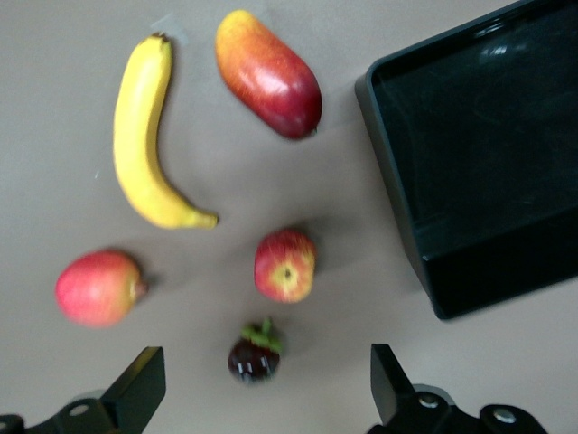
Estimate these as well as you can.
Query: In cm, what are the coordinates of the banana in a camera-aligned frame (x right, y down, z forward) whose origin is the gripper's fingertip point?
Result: (-13.0, -8.9, 18.1)
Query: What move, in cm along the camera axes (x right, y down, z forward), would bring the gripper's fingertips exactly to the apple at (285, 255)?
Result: (0.4, -2.8, 18.1)
